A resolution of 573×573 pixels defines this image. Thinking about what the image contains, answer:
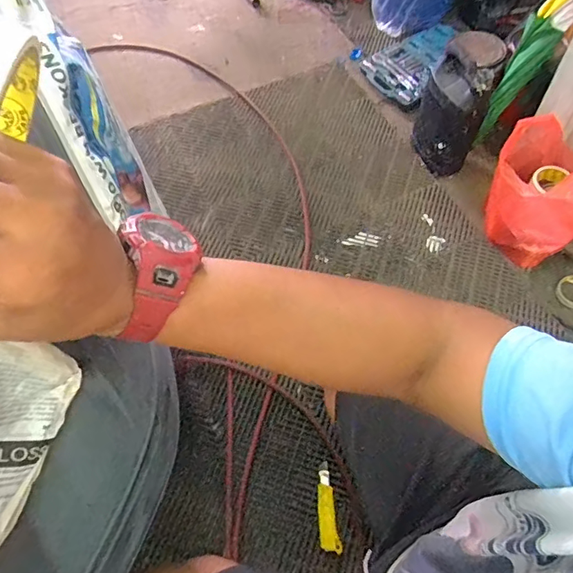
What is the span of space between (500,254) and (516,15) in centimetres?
89.0

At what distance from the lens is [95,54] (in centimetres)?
170.7

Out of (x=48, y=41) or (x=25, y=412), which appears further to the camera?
(x=48, y=41)

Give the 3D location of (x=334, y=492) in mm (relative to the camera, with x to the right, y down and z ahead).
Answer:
(97, 411, 913)

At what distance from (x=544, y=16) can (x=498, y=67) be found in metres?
0.153

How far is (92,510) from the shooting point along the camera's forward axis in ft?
1.369

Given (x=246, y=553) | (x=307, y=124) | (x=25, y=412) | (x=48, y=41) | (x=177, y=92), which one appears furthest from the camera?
(x=177, y=92)

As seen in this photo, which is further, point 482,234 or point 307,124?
point 307,124

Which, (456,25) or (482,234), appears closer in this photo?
(482,234)

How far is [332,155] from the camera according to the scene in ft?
4.491

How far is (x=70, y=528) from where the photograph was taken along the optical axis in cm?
40.4

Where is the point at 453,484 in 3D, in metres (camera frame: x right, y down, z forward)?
(0.207, 0.245, 0.556)

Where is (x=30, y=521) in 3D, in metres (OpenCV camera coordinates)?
(-0.203, 0.188, 0.382)

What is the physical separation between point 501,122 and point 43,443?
1347 millimetres

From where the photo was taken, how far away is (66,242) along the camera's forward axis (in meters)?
0.223

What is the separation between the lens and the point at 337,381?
1.099 feet

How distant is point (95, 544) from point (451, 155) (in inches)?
47.17

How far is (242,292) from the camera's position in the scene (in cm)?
31.6

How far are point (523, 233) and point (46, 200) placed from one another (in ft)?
3.630

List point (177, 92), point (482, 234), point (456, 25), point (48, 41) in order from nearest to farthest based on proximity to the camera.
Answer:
1. point (48, 41)
2. point (482, 234)
3. point (177, 92)
4. point (456, 25)

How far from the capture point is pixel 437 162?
130.5cm

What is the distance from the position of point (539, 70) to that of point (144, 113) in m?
1.191

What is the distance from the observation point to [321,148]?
138.9 cm
